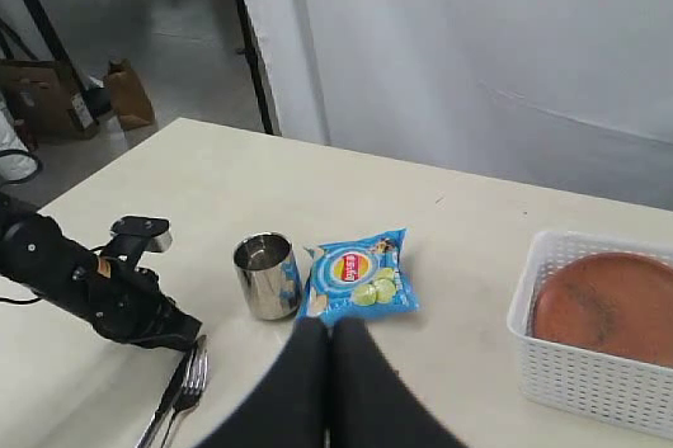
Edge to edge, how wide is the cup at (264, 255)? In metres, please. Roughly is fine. approximately 0.06m
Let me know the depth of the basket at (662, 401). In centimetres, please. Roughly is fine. approximately 49cm
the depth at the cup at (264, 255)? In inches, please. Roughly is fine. approximately 28in
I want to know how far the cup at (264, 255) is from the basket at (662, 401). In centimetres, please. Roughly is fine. approximately 40cm
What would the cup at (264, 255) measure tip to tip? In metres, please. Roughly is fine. approximately 0.10m
